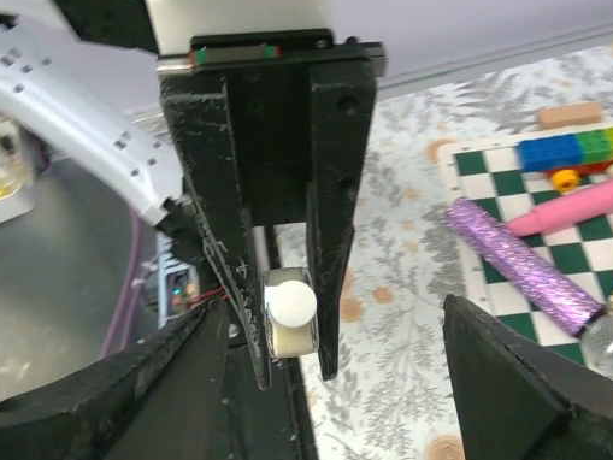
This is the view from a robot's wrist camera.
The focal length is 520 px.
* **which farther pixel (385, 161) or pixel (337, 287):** Pixel (385, 161).
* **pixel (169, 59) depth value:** 18 cm.
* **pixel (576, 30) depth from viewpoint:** 77 cm.
